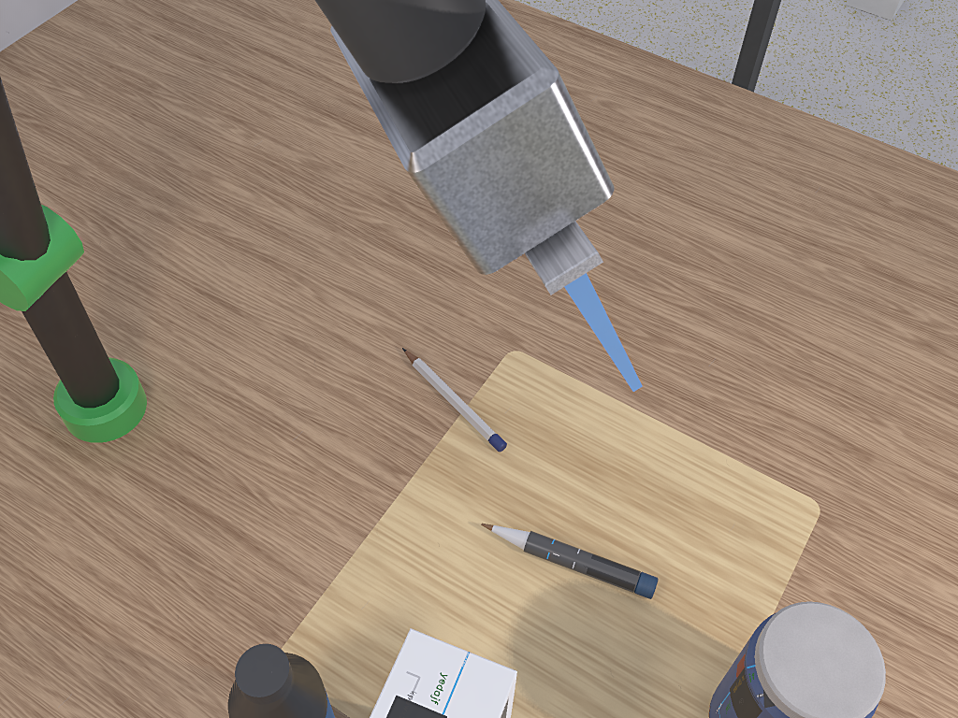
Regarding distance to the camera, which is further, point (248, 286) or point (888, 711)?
point (248, 286)

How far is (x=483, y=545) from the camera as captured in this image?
77.9cm

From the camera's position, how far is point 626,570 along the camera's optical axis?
750 mm

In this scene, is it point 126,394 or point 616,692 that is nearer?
point 616,692

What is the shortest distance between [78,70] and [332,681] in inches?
30.57

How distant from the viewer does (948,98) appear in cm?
225.0

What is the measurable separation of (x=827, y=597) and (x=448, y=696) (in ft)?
1.193

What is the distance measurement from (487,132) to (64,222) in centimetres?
49.1

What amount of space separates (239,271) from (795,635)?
23.73 inches

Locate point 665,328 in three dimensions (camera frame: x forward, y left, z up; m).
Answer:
(0.912, -0.173, 0.028)

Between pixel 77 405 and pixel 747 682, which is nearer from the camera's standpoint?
pixel 747 682

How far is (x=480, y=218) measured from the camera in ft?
1.015

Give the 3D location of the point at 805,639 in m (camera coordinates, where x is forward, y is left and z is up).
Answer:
(0.594, -0.198, -0.170)

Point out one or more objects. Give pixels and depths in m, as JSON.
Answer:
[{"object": "jar", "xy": [804, 668], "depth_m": 0.584}, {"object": "marker", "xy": [579, 560], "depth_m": 0.755}]

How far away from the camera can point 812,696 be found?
57.4 centimetres

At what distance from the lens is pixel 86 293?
926 mm

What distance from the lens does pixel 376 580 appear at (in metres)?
0.761

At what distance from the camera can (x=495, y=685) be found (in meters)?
0.538
